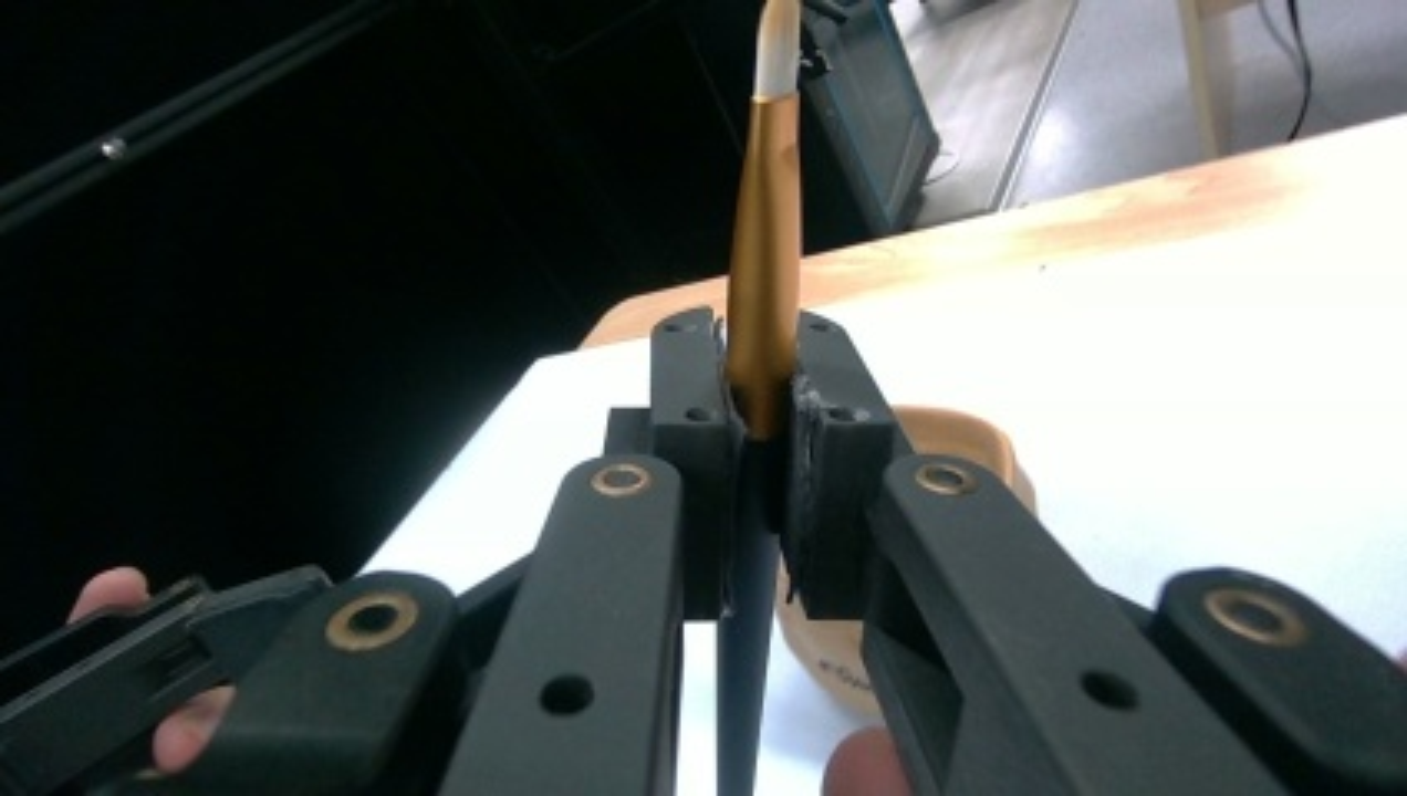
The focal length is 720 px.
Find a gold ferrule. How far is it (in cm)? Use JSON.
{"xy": [764, 273], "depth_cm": 9.2}
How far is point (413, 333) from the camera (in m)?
1.234
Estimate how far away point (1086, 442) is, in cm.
26.4
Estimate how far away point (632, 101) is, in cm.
138.8
